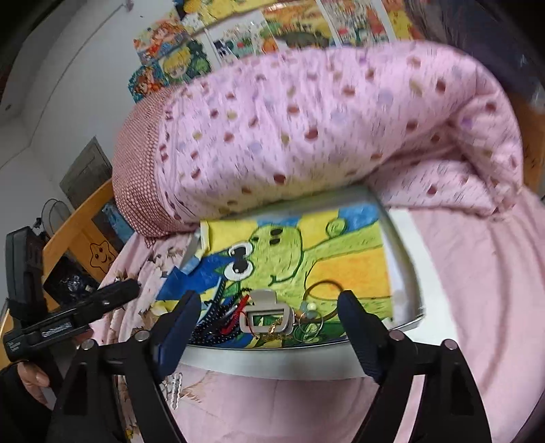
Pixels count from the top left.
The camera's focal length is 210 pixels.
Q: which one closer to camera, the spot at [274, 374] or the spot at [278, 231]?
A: the spot at [274, 374]
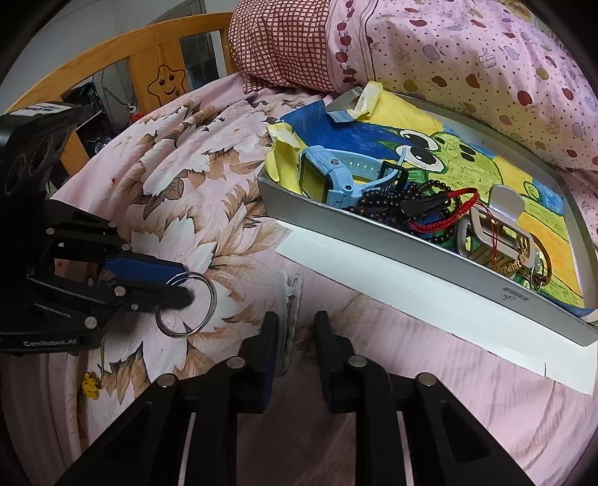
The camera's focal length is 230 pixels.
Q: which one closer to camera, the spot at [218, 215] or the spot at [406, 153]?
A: the spot at [218, 215]
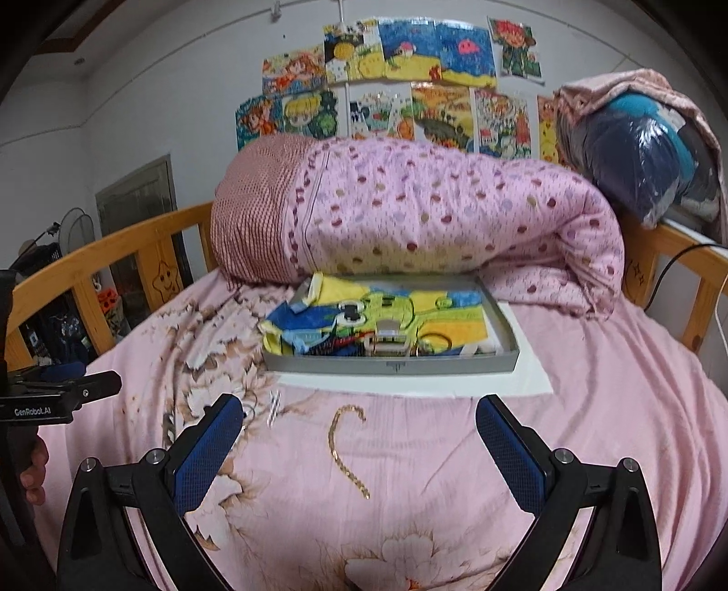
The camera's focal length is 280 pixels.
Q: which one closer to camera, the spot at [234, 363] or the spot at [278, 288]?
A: the spot at [234, 363]
